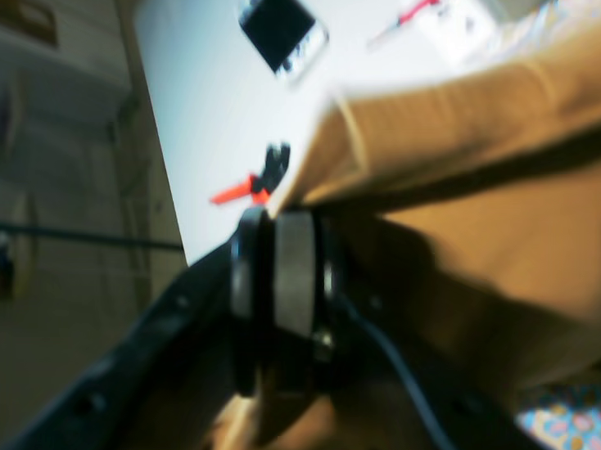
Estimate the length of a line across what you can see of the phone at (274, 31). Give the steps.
Real size ≈ 11.7 cm
Endpoints: (256, 48), (302, 6)
Apparent size = √((302 − 256)² + (48 − 6)²) = 62 px
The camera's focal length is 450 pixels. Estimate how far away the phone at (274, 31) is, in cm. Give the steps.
Distance = focal length × real size / apparent size = 450 × 11.7 / 62 = 84.9 cm
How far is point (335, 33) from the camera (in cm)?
69.2
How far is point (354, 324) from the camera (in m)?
0.083
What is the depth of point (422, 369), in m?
0.069
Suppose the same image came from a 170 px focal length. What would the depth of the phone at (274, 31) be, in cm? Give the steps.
Distance = focal length × real size / apparent size = 170 × 11.7 / 62 = 32.1 cm
